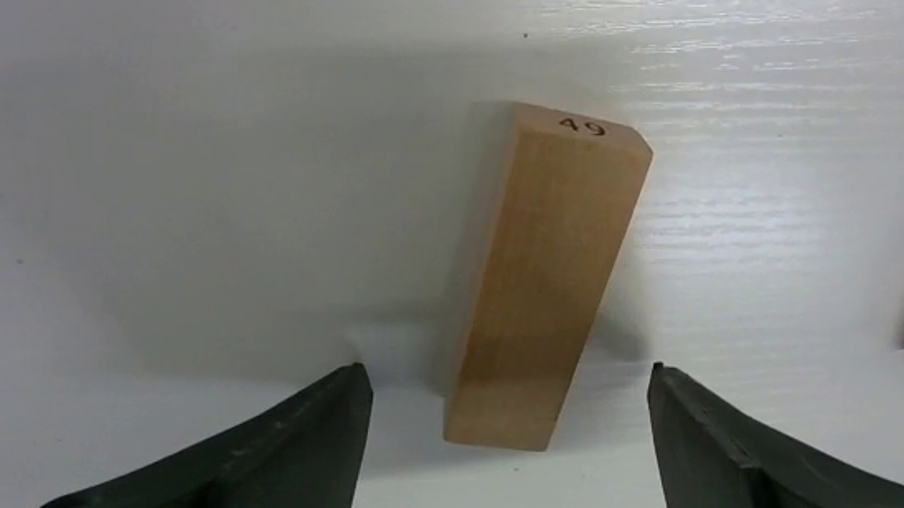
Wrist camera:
With the gripper opened to 10 mm, will the numbered plank seen at x=578, y=165 fit between the fingers?
no
